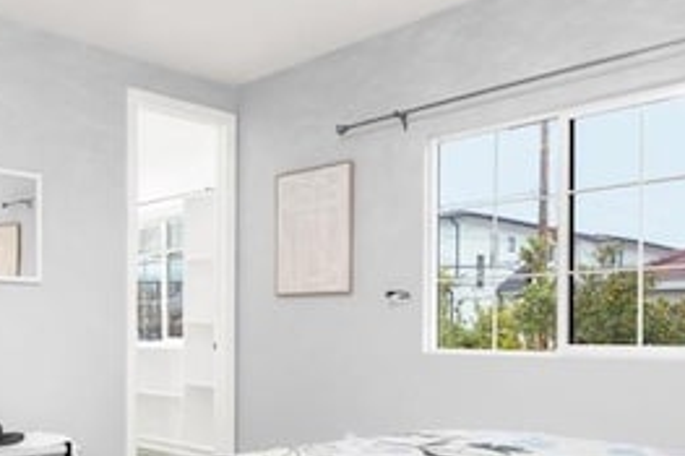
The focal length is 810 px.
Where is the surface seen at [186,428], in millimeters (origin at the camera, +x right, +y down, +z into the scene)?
(-1173, 1496, 5813)

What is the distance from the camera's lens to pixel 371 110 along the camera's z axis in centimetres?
437

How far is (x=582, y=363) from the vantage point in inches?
135

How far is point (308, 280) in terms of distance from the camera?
177 inches

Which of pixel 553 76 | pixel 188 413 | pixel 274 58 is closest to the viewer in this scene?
pixel 553 76

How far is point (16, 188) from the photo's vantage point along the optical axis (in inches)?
156

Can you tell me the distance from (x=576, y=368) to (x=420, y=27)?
6.02 feet

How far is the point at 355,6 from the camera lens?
401 centimetres

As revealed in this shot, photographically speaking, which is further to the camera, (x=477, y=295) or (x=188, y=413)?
(x=188, y=413)

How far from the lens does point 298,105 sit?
4735 millimetres

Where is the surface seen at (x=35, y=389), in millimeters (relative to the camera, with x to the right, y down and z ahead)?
(-1578, 825, 3929)

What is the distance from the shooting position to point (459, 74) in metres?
3.99

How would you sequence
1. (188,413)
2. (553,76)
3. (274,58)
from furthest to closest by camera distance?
(188,413) > (274,58) > (553,76)

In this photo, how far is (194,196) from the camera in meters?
5.93

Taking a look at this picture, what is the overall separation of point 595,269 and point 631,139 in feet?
1.81

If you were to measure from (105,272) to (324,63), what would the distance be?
5.50 feet

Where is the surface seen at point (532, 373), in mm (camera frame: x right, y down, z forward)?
(807, 641, 3566)

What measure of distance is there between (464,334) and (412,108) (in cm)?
115

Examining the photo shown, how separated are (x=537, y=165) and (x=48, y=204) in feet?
7.90

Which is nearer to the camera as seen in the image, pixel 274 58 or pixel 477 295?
pixel 477 295

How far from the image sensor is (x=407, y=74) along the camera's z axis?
4.22 meters

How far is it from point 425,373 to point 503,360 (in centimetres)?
42
